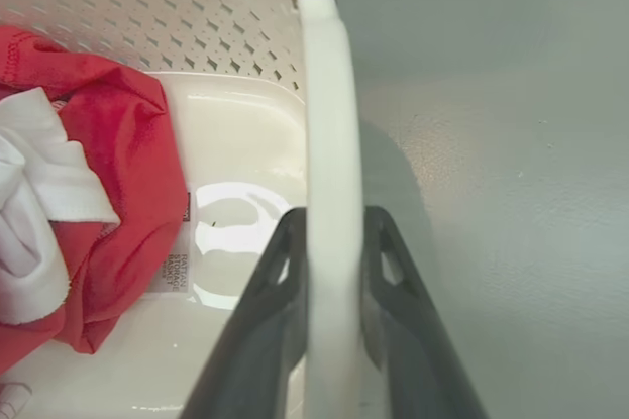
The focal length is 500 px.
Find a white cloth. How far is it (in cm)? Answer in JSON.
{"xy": [28, 182], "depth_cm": 19.5}
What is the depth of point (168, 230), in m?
0.231
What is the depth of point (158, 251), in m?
0.228
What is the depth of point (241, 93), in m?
0.239
